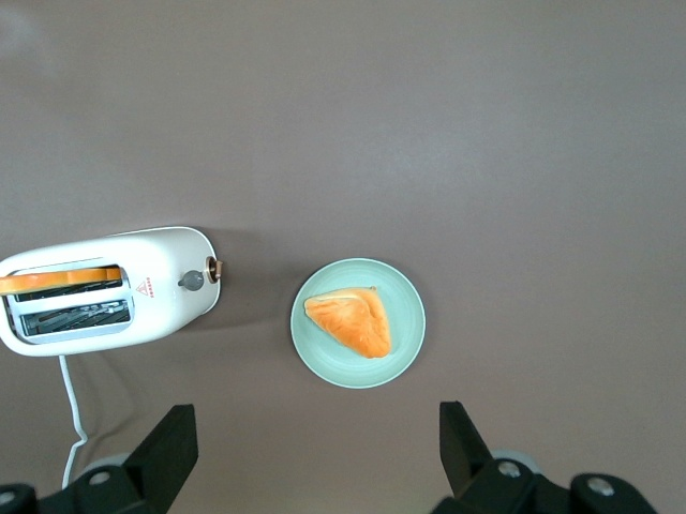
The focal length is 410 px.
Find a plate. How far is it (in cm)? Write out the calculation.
Position in the image: (332, 361)
Edges: (291, 323), (424, 323)
Span in the image = 424 − 291 = 133 px
True span ≈ 20.1 cm
Depth = focal length × true span / span in the image = 410 × 20.1 / 133 = 62.0 cm
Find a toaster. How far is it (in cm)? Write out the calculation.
Position in the image: (163, 286)
Edges: (99, 238), (119, 346)
Span in the image = √((119 − 99)² + (346 − 238)²) = 110 px
True span ≈ 12.8 cm
Depth = focal length × true span / span in the image = 410 × 12.8 / 110 = 47.7 cm
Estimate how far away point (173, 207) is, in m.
0.618
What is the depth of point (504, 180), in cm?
60.8
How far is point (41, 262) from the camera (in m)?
0.465
